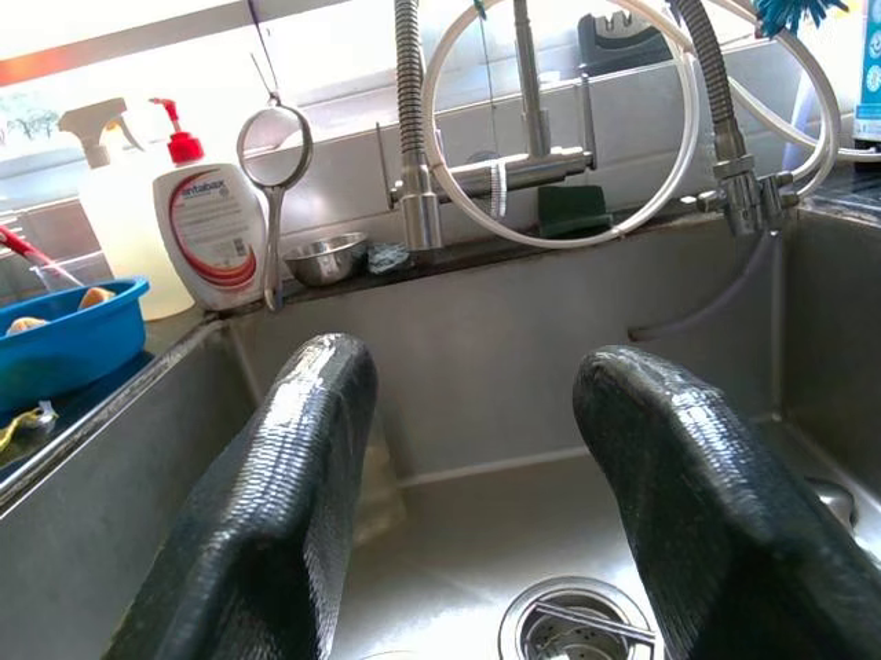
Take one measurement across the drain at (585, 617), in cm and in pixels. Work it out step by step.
Physical size ≈ 10.5 cm
Edge pixels: (503, 617), (646, 617)
Apparent size = 646 - 503 = 143 px
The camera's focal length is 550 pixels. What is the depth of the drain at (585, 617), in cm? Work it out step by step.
Distance = focal length * physical size / apparent size = 550 * 10.5 / 143 = 40.4 cm
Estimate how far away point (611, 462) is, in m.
0.090
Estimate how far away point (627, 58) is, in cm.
53.0
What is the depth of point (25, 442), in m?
0.314
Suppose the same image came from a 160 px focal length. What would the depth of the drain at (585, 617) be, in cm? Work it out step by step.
Distance = focal length * physical size / apparent size = 160 * 10.5 / 143 = 11.7 cm
